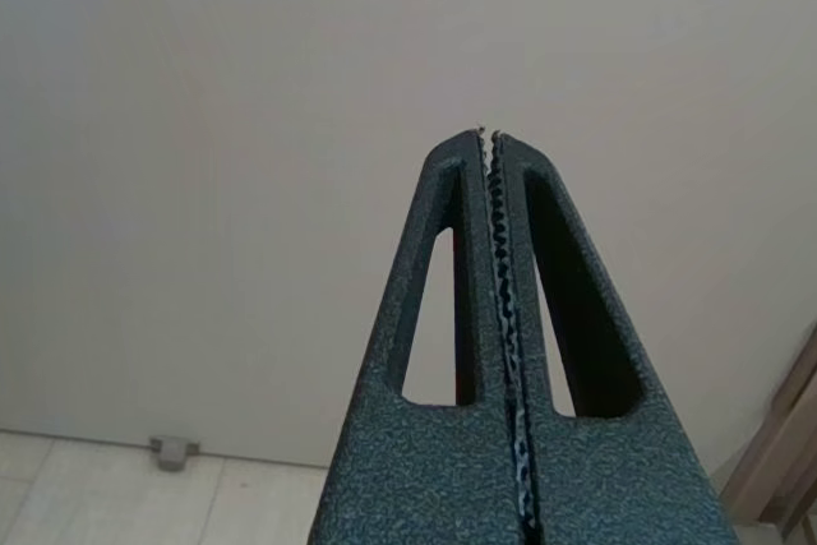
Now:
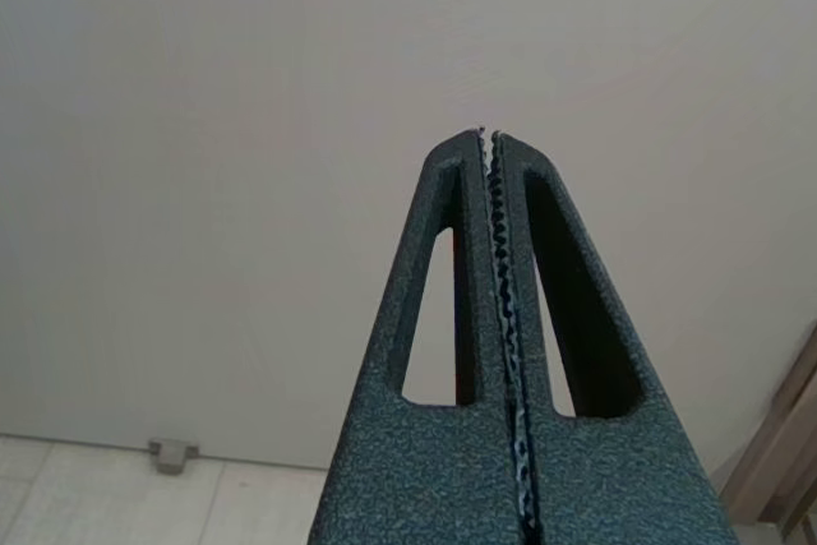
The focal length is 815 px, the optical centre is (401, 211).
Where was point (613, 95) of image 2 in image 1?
[613, 96]
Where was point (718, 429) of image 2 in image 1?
[717, 430]
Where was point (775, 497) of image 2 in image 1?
[775, 497]
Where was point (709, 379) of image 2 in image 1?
[708, 380]
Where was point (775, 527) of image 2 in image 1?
[775, 528]
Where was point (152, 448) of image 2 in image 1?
[153, 445]
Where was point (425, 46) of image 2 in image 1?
[426, 47]
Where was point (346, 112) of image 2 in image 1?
[347, 113]
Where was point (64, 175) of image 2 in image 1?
[65, 175]
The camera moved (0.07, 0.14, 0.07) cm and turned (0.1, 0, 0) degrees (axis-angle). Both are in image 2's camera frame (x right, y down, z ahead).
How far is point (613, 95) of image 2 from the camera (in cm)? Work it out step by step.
Match in image 1: (613, 96)
Lens distortion: small
With the camera's turn undone = (613, 96) rotated by (-0.1, 0, 0) degrees = (613, 97)
Parallax in y = 97 - 95 = 2 px, too small to triangulate
Depth by eye ≈ 58.8 cm
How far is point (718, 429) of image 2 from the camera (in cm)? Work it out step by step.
Match in image 1: (717, 430)
Lens distortion: small
With the camera's turn undone = (717, 430) rotated by (-0.1, 0, 0) degrees = (717, 432)
Parallax in y = 432 - 429 = 3 px, too small to triangulate
Depth by eye ≈ 80.2 cm
